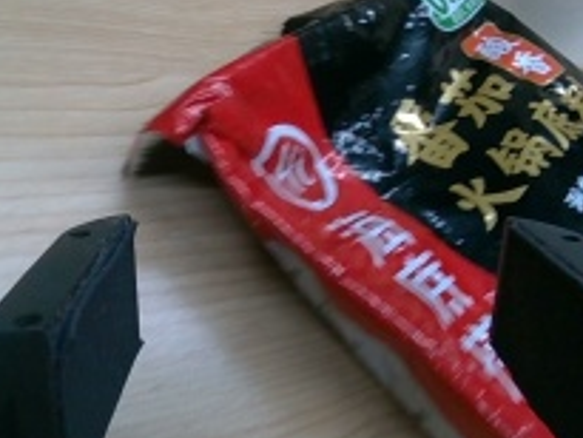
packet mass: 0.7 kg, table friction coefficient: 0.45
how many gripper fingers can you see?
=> two
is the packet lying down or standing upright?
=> lying down
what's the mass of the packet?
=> 0.7 kg
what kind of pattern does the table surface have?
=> light wood grain
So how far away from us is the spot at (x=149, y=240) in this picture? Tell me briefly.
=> Depth: 15.7 cm.
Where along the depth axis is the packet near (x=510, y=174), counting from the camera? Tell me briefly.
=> Roughly 17.7 cm.
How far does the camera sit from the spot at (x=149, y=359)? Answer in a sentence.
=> It's about 14.0 cm away.
